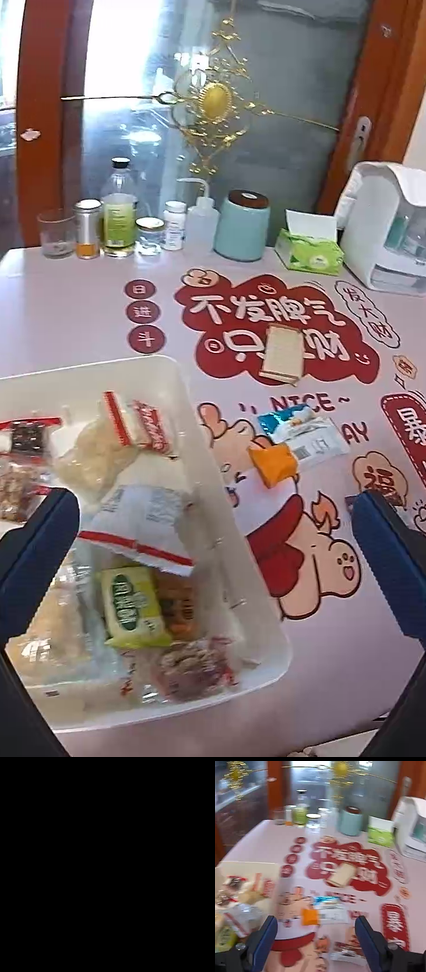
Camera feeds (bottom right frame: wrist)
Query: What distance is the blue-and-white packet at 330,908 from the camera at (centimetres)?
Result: about 37.4 cm
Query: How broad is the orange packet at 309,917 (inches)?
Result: about 1.8 in
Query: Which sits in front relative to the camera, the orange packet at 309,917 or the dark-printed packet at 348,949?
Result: the dark-printed packet
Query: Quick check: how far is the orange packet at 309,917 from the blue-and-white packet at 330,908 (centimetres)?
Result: about 6.0 cm
